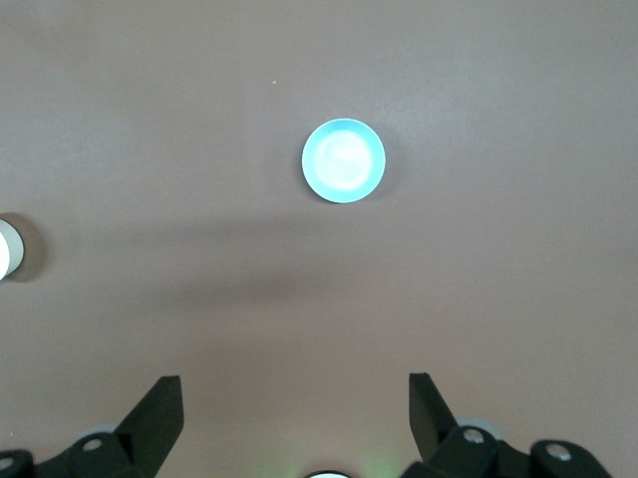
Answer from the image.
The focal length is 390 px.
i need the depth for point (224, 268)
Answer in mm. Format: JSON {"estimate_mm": 637}
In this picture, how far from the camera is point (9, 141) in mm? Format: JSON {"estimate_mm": 608}
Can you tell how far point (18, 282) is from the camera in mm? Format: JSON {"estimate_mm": 655}
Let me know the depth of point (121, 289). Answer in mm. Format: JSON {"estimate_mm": 652}
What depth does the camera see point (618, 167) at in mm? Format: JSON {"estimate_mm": 582}
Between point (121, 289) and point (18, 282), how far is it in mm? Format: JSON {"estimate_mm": 180}
